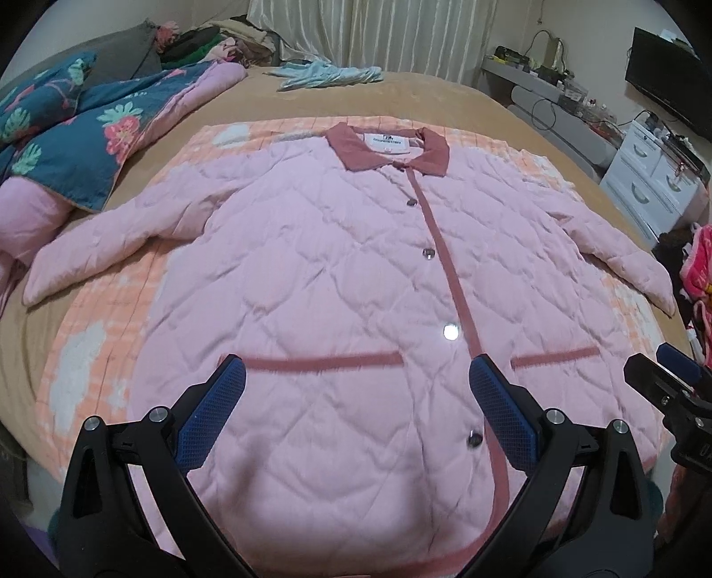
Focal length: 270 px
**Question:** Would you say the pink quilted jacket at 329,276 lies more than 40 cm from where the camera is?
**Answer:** No

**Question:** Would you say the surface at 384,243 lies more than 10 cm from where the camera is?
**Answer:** Yes

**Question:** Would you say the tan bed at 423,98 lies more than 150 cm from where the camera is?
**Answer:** No

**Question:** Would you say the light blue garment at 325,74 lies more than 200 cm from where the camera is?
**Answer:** No

